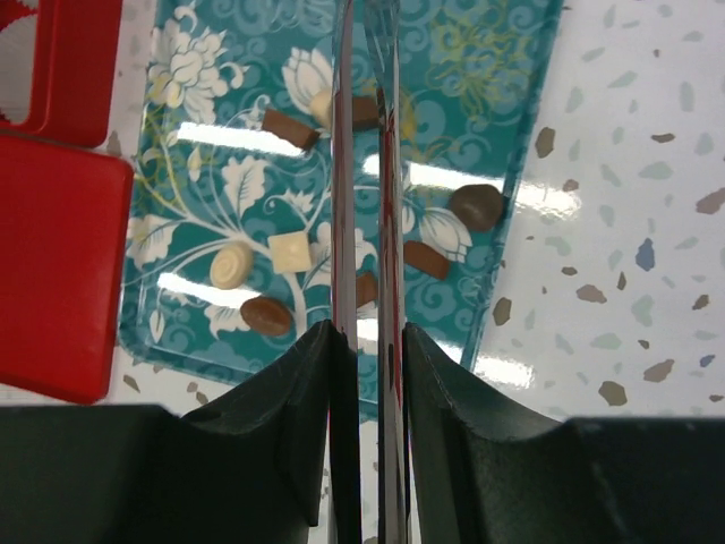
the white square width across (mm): 28
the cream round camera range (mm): 319
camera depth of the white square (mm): 310
